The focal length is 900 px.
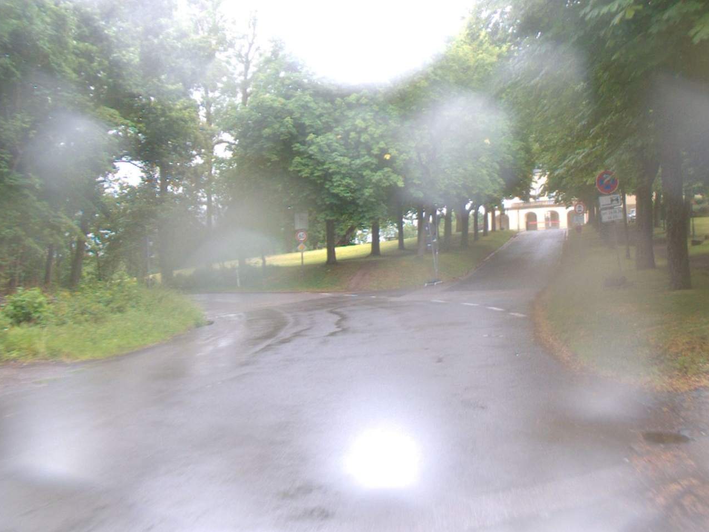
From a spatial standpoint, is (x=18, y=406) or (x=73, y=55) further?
(x=73, y=55)

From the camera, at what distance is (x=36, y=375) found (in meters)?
15.5

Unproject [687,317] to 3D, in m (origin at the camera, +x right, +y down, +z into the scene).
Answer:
(5.35, 0.78, 14.33)

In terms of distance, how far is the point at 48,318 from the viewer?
71.0ft

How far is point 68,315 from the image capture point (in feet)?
72.5

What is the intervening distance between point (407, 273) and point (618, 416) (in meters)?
37.7

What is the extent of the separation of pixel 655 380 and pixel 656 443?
125 inches

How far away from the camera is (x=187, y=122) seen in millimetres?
34214

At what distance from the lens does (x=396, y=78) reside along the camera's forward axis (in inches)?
1867

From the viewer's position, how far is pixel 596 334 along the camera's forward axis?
47.7 ft

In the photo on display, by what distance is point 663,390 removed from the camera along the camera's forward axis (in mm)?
9851

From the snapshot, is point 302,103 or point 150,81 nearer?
point 150,81

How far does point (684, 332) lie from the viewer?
477 inches

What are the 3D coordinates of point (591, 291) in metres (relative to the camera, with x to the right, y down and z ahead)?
(6.15, 0.63, 23.25)

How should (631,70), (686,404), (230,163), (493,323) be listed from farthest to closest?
(230,163)
(493,323)
(631,70)
(686,404)

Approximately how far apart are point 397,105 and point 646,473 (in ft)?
146

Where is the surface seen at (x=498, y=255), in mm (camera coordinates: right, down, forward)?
(10538, -769, 65858)

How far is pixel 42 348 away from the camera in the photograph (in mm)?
17516

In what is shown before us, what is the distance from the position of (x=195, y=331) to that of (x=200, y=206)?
34859 mm

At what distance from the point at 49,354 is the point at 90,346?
3.90 ft

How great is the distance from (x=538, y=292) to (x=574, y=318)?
16133 mm

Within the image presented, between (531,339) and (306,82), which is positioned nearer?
(531,339)

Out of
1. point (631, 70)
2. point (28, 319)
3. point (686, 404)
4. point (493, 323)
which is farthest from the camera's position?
point (28, 319)
